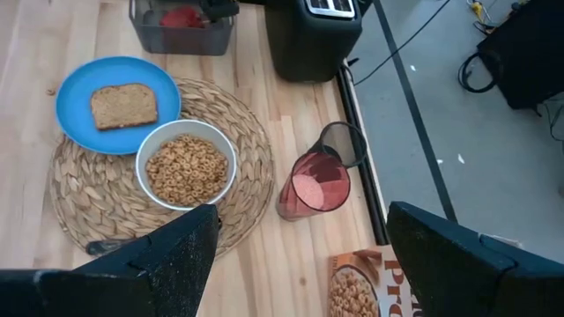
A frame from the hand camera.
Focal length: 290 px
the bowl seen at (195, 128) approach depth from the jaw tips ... 381 mm
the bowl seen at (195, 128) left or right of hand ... left
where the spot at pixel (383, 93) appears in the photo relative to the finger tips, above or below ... above
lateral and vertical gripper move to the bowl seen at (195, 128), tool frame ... 155 mm left / 64 mm down
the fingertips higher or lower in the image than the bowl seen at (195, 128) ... lower
